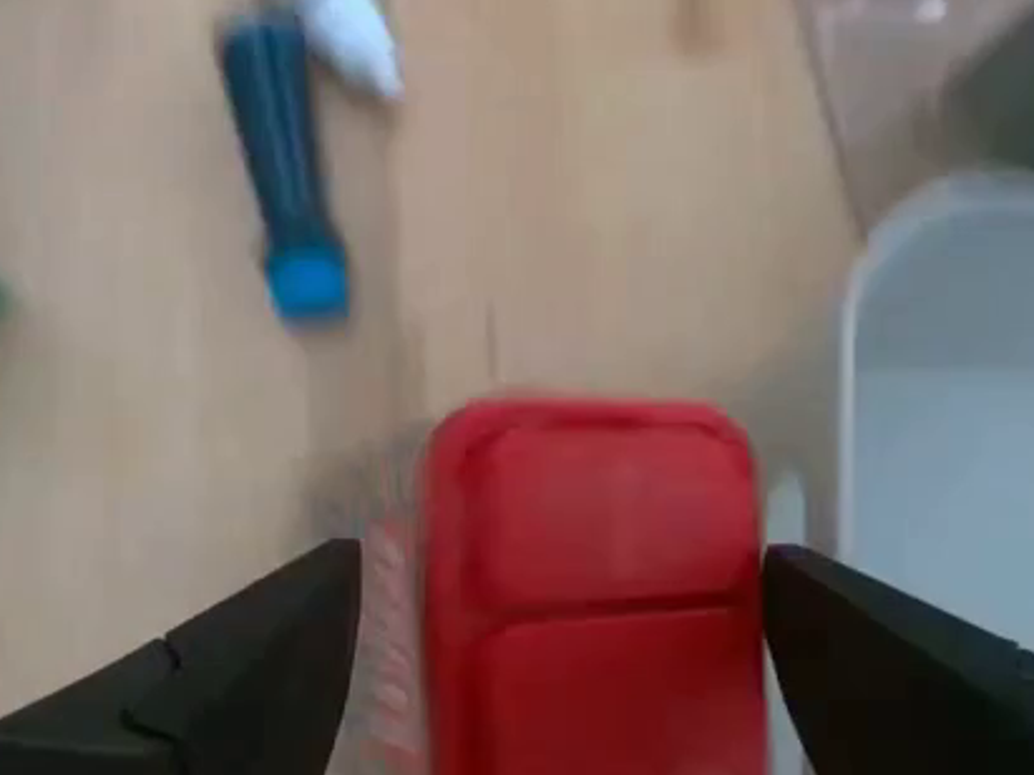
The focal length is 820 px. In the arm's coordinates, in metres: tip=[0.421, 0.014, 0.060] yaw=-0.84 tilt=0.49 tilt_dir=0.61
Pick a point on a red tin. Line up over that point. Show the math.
Red tin: at (587, 635)
Going straight down, the gripper lands at: (578, 571)
Gap right in the picture ≈ -0.002 m
Gap up in the picture ≈ -0.006 m
Picture right, in the arm's axes = (cos(yaw), sin(yaw)) = (cos(-0.84), sin(-0.84)) = (0.667, -0.745)
Picture up, in the arm's axes = (-sin(yaw), cos(yaw)) = (0.745, 0.667)
Move = gap right × picture right + gap up × picture up = -0.002 × (0.667, -0.745) + (-0.006) × (0.745, 0.667) = (-0.006, -0.003) m
New position = tip + move = (0.421, 0.014) + (-0.006, -0.003) = (0.415, 0.011) m
Distance to move = √((-0.006)² + (-0.003)²) = 0.007 m
Lined up before moving (within 0.02 m)? 0.007 < 0.02, so yes
